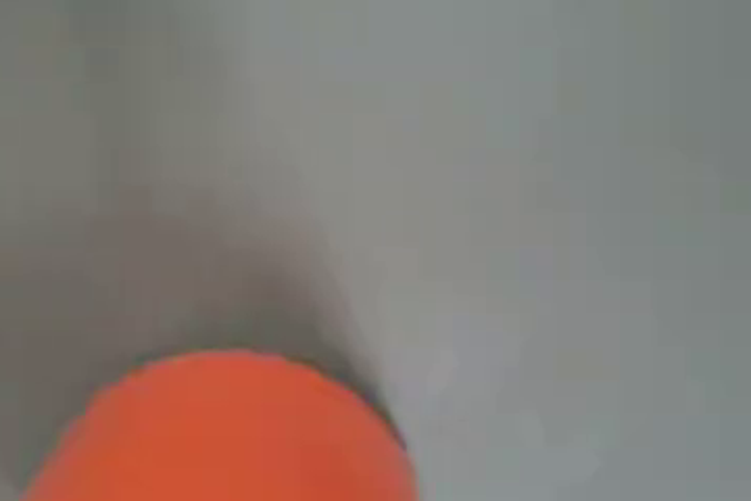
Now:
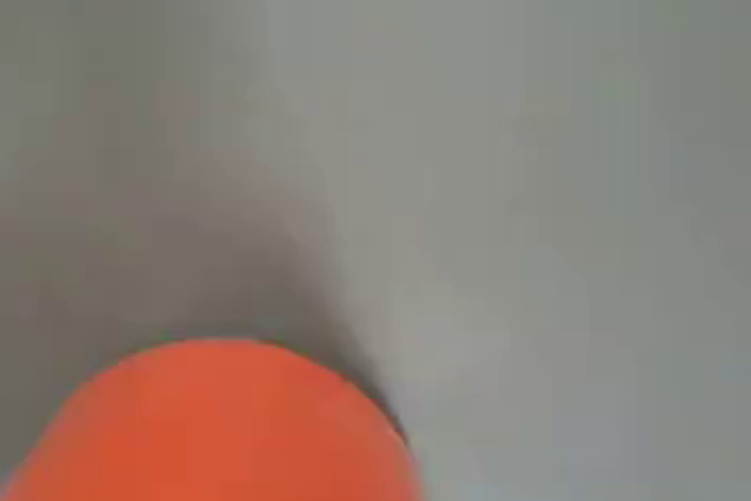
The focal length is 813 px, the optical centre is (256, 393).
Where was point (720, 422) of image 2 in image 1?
[705, 423]
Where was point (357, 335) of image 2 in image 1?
[355, 345]
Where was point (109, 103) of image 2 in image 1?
[117, 130]
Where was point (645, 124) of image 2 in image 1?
[625, 141]
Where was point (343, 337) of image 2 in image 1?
[342, 347]
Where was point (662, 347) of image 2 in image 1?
[647, 352]
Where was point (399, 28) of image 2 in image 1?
[389, 55]
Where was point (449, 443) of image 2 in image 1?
[445, 447]
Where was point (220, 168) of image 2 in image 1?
[222, 189]
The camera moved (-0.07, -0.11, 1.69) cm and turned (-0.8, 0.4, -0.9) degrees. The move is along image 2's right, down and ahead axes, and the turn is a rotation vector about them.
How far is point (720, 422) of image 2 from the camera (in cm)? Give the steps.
Same point in image 1: (705, 423)
Lens distortion: small
Corrected for the turn = (705, 423) rotated by (0.8, -0.4, 0.9) degrees = (697, 419)
Shift in x = 697 - 720 = -23 px
Pixels from centre = 697 - 256 = 441 px
Depth = (focal length * move right - pixels from centre * move ahead) / shift = (813 * (-0.07) - 441 * 1.69) / (-23) = (-56.91 - 745.29) / (-23) = -802.2 / (-23) = 34.9 cm
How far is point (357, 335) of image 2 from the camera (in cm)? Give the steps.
Same point in image 1: (355, 345)
Lens distortion: small
Corrected for the turn = (355, 345) rotated by (0.8, -0.4, 0.9) degrees = (350, 335)
Shift in x = 350 - 357 = -7 px, too small to triangulate
Depth by eye ~ 34.6 cm
